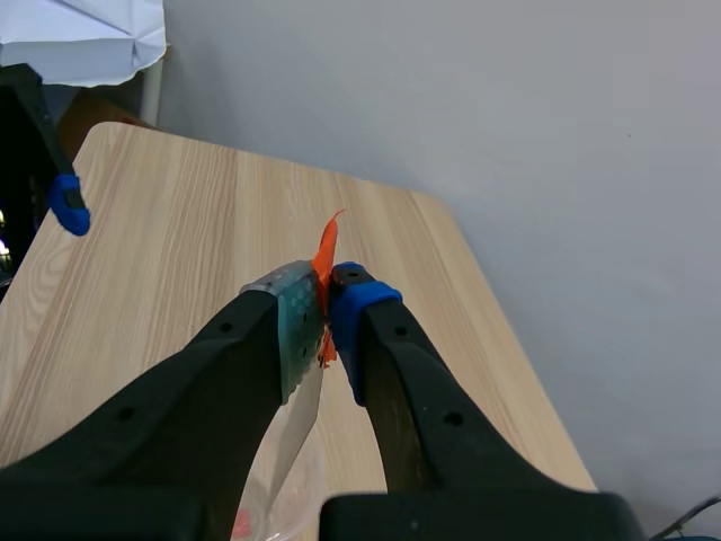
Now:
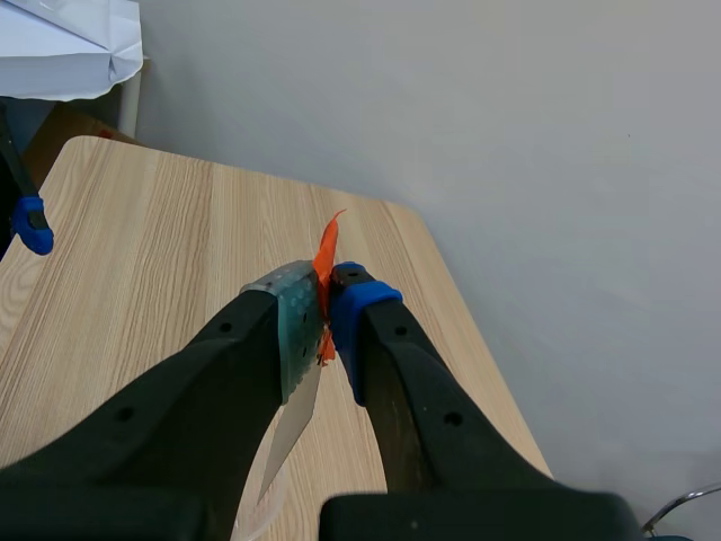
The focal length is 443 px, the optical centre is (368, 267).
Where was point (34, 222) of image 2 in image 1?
[71, 201]
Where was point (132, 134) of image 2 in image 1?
[153, 122]
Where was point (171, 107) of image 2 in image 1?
[193, 95]
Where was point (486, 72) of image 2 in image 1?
[518, 56]
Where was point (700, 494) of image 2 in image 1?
out of view
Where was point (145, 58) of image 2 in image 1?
[168, 44]
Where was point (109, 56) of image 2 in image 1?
[132, 42]
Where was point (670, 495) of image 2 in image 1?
[701, 495]
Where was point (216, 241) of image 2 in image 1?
[243, 229]
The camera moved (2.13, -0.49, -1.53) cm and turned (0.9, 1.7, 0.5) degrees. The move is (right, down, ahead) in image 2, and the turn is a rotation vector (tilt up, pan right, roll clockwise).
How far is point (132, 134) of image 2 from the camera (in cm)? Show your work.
Match in image 1: (153, 122)
Lens distortion: small
Without the rotation = (153, 122) rotated by (-0.9, -1.7, -0.5) degrees = (136, 130)
Parallax in x = 136 − 132 = 4 px, too small to triangulate
Estimated depth ≈ 98.5 cm
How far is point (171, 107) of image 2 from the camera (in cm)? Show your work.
Match in image 1: (193, 95)
Lens distortion: small
Without the rotation = (193, 95) rotated by (-0.9, -1.7, -0.5) degrees = (177, 102)
Parallax in x = 177 − 171 = 6 px, too small to triangulate
Estimated depth ≈ 100.0 cm
